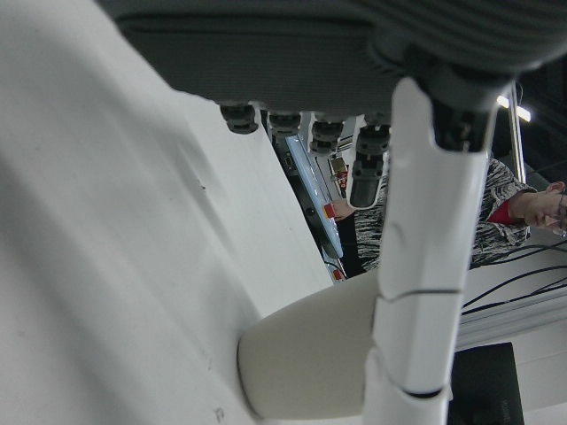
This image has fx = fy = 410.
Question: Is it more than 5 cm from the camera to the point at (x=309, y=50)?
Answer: yes

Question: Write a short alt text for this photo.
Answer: A robotic hand reaches over a white surface near an off-white rounded object, with a person in the background.

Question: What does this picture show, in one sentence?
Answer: It shows a tilted close-up from a robot's wrist, with its grey and white hand beside a pale rounded object on a white surface and a person behind.

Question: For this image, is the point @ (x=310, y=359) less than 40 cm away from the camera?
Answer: yes

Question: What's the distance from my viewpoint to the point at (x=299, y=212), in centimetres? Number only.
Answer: 61.7

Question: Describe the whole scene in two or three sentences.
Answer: A dark grey robotic hand with jointed fingers and a white thumb-like digit hangs over a white surface, close to a smooth off-white rounded object. The view is tilted, and in the background a person wearing glasses and a black-and-white patterned top with red at the neck is partly visible. Black cables and a dark object are also in view on the right.

